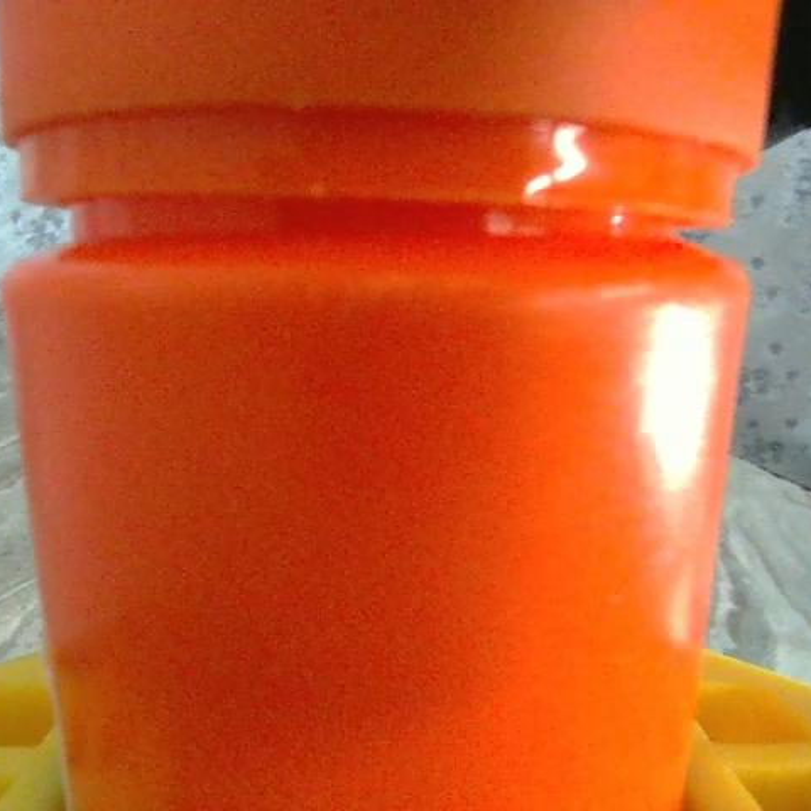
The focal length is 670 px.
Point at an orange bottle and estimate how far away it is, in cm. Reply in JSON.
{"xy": [375, 350], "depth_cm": 4.2}
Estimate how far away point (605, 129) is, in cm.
4.4
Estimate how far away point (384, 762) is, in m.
0.049
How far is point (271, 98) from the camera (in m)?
0.042
